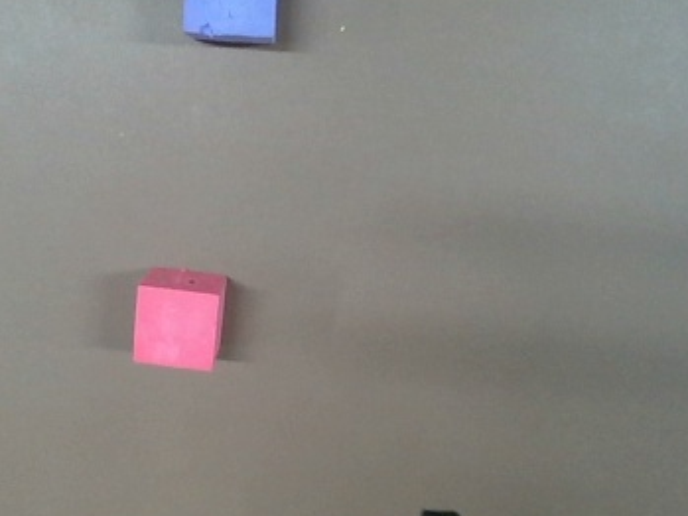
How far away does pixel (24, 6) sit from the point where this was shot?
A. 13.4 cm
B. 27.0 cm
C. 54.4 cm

C.

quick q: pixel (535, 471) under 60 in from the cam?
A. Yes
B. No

A.

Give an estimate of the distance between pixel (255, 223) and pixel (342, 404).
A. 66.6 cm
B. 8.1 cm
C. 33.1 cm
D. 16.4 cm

D.

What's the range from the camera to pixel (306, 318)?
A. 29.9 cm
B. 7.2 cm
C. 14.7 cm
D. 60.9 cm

D.

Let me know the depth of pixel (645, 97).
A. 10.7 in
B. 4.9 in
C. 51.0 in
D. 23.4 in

D.

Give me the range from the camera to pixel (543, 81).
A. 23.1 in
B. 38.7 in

A.

